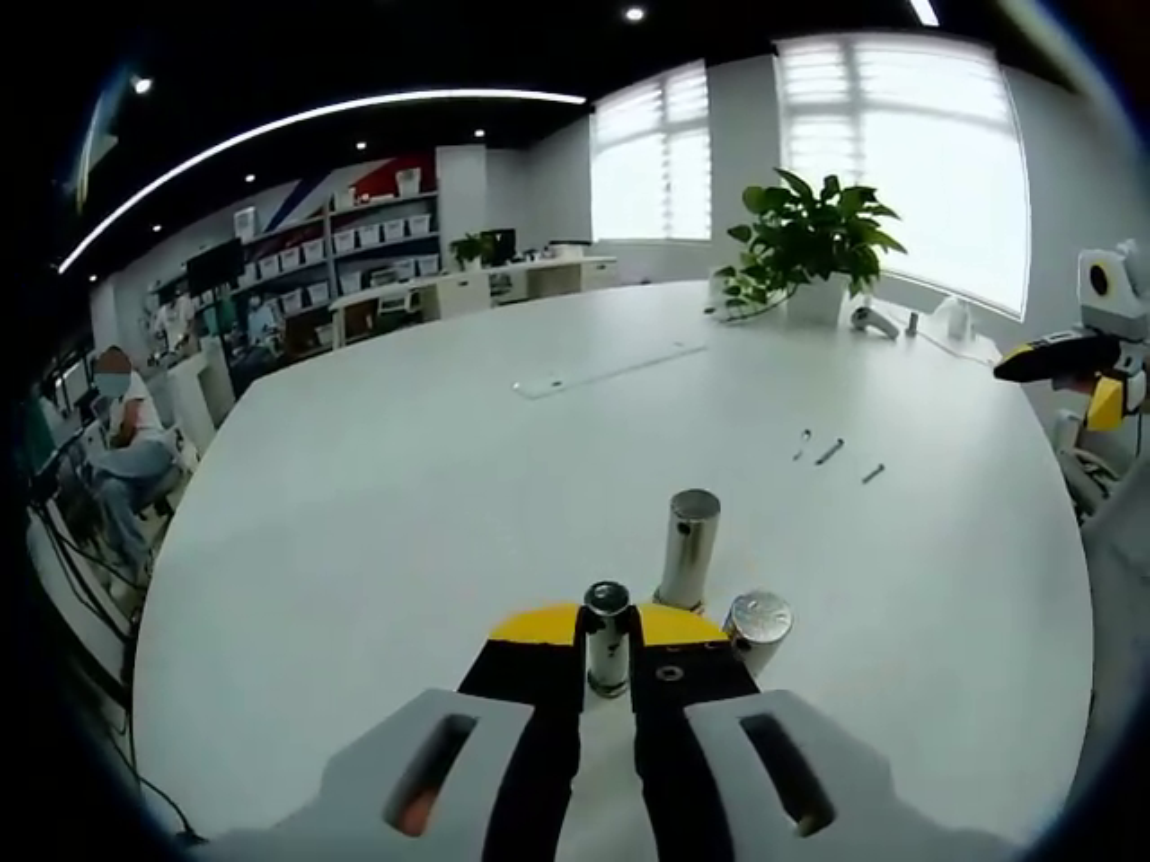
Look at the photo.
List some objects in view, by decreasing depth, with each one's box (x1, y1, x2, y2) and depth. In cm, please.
- white storage bin: [415, 255, 440, 277]; 418.9 cm
- white storage bin: [408, 214, 431, 237]; 389.4 cm
- white storage bin: [383, 219, 404, 242]; 371.9 cm
- white storage bin: [397, 167, 420, 198]; 354.9 cm
- white storage bin: [307, 282, 331, 307]; 348.5 cm
- green potted plant: [449, 233, 494, 271]; 284.8 cm
- white desk: [329, 257, 618, 350]; 248.6 cm
- green potted plant: [715, 169, 906, 325]; 64.2 cm

